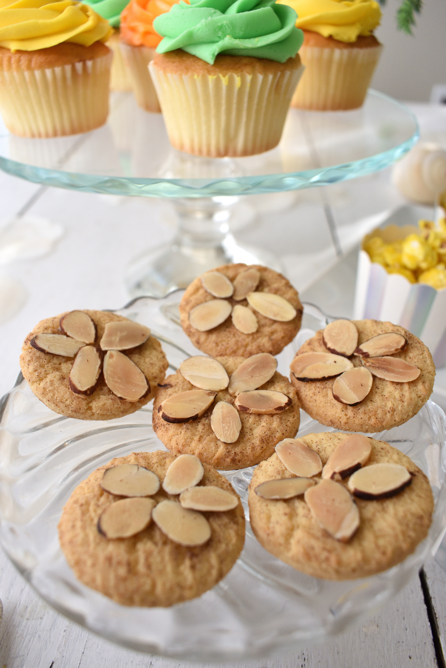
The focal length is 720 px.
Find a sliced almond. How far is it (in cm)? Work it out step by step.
Location: (379, 481)
Endpoints: (348, 486), (410, 475)
Apparent size = √((410 − 348)² + (486 − 475)²) = 63 px
Actual size ≈ 2.1 cm
Distance = focal length × actual size ÷ apparent size = 720 × 2.1 ÷ 63 = 24.0 cm
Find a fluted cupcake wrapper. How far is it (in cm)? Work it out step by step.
Location: (224, 109)
Endpoints: (162, 111), (288, 107)
Apparent size = √((288 − 162)² + (111 − 107)²) = 126 px
Actual size ≈ 6.4 cm
Distance = focal length × actual size ÷ apparent size = 720 × 6.4 ÷ 126 = 36.6 cm
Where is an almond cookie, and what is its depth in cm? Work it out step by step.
Location: (150, 544)
Endpoints: (58, 527), (243, 541)
Apparent size = √((243 − 58)² + (541 − 527)²) = 186 px
Actual size ≈ 5.7 cm
Distance = focal length × actual size ÷ apparent size = 720 × 5.7 ÷ 186 = 22.1 cm
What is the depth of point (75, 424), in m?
0.284
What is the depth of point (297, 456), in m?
0.251
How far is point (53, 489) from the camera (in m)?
0.254
